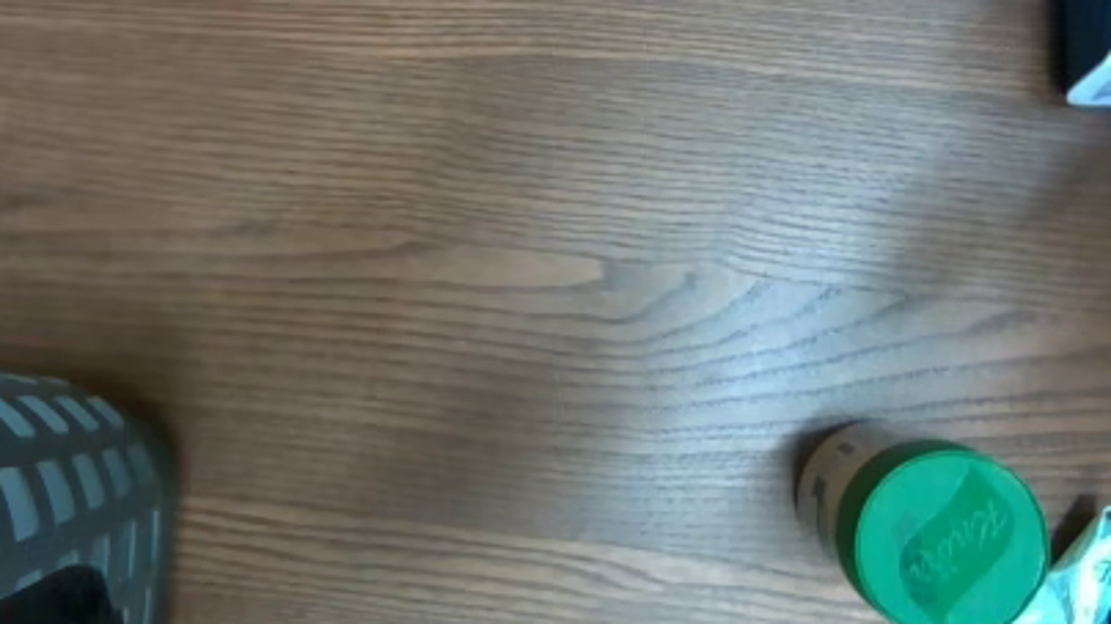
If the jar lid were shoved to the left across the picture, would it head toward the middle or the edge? the middle
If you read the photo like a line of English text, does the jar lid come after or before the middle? after
